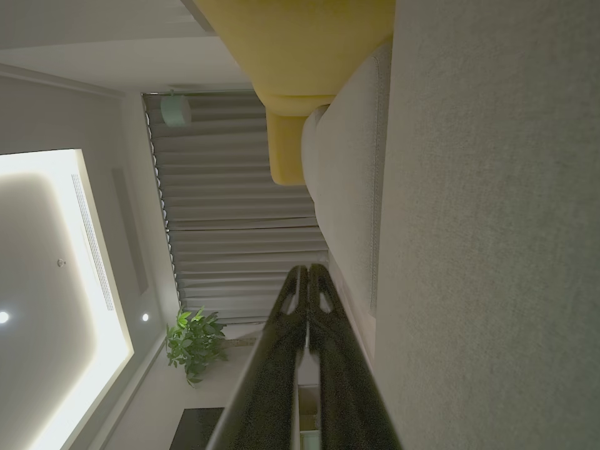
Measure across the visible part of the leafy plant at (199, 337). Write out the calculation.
Physical size ≈ 72.1 cm
Endpoints: (168, 364), (218, 322)
Apparent size = √((218 − 168)² + (364 − 322)²) = 65 px
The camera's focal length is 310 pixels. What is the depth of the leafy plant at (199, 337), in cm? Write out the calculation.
Distance = focal length × physical size / apparent size = 310 × 72.1 / 65 = 343.9 cm
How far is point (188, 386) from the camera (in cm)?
328.6
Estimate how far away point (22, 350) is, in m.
2.049
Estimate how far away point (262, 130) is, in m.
3.508
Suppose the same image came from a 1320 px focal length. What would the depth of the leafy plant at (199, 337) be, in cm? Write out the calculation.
Distance = focal length × physical size / apparent size = 1320 × 72.1 / 65 = 1464.2 cm
